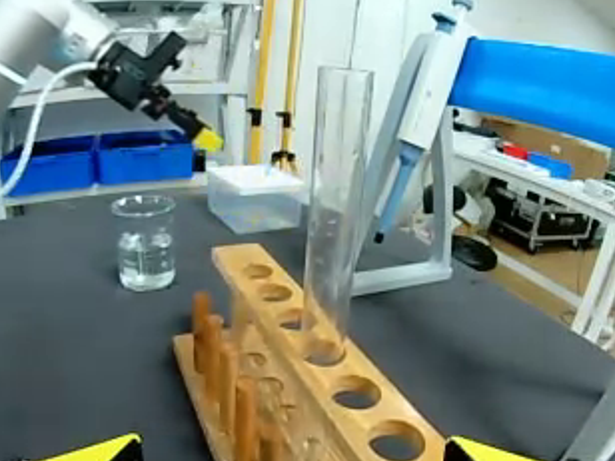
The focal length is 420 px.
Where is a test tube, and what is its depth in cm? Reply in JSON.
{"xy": [342, 106], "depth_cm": 13.6}
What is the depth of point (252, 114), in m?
1.675
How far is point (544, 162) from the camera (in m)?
1.742
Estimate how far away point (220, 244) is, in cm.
52.6
